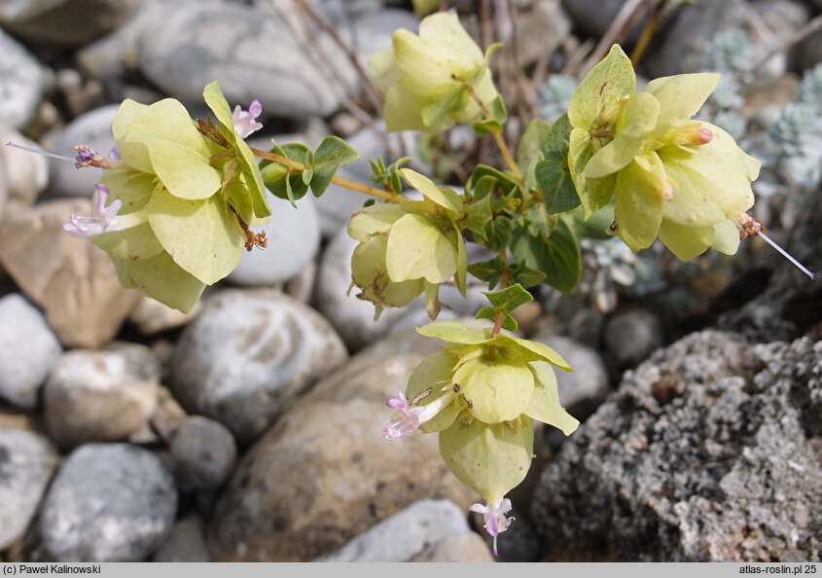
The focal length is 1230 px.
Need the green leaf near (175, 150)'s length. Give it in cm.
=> 2.2 cm
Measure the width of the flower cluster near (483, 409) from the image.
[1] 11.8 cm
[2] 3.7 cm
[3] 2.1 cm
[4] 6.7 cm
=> [2]
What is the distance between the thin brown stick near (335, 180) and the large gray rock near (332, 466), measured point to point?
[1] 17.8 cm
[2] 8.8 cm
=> [1]
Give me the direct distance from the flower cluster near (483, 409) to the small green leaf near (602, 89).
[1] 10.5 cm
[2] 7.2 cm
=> [2]
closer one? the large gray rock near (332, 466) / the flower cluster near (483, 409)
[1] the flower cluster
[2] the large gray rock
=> [1]
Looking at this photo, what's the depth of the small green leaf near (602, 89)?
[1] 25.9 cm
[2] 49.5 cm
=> [1]
